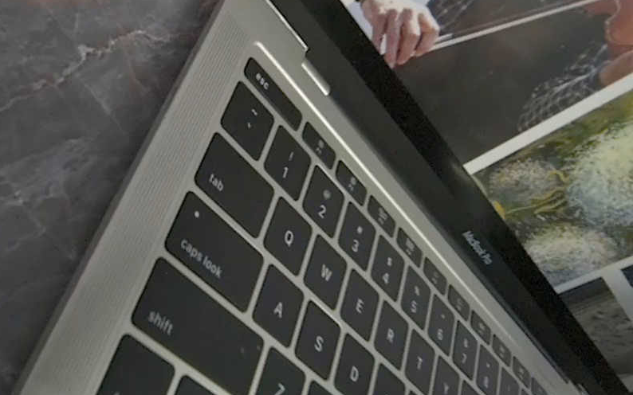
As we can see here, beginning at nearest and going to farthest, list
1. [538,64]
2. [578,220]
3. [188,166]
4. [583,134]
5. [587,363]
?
[188,166] → [538,64] → [583,134] → [578,220] → [587,363]

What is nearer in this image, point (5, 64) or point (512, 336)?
point (5, 64)

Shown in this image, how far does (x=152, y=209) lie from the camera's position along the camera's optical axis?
0.412ft

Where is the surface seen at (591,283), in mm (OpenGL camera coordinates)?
(111, -33, -269)

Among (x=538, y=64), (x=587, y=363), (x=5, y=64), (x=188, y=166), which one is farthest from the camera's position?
(x=587, y=363)

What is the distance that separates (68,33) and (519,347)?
0.240 m

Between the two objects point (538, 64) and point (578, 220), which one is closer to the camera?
point (538, 64)

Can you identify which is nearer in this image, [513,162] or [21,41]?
[21,41]

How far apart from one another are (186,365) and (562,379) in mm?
242

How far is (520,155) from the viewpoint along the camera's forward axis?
0.222 m

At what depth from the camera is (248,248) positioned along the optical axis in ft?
0.491

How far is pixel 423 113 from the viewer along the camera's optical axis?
0.669ft

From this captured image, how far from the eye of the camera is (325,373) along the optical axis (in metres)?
0.169

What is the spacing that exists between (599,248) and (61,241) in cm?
21.9

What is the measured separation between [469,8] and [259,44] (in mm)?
66

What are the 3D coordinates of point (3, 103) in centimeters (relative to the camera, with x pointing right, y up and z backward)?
(-6.8, 1.9, -10.4)

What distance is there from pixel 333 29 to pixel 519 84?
0.066 metres

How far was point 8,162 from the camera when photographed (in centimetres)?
10.4

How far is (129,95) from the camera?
0.132m

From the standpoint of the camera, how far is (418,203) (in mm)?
229

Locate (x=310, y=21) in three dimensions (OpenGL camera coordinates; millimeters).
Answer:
(-3, 53, -175)

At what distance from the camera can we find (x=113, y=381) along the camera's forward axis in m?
0.112
